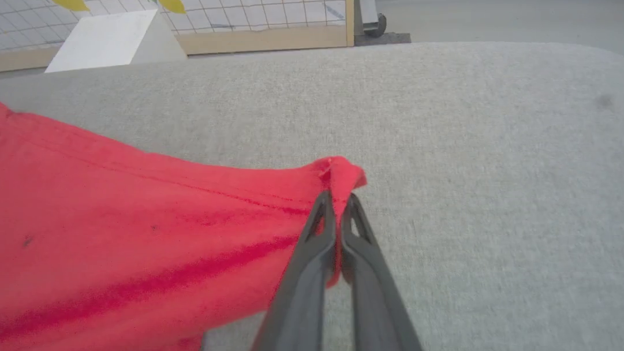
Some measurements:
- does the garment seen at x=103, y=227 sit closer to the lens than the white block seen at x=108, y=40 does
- Yep.
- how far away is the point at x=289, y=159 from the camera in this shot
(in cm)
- The depth of the point at x=289, y=159 is 18.3 cm.
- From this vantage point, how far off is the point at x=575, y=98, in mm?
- Relative to the camera, the point at x=575, y=98 sits at a depth of 194 mm.
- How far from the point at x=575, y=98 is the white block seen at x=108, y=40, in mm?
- The actual distance between the white block seen at x=108, y=40 and the point at x=575, y=98 is close to 849 mm.
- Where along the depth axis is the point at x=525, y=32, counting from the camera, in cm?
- The point at x=525, y=32 is at a depth of 71.3 cm.
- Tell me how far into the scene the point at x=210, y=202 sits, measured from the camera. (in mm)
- The point at x=210, y=202 is at a depth of 163 mm.
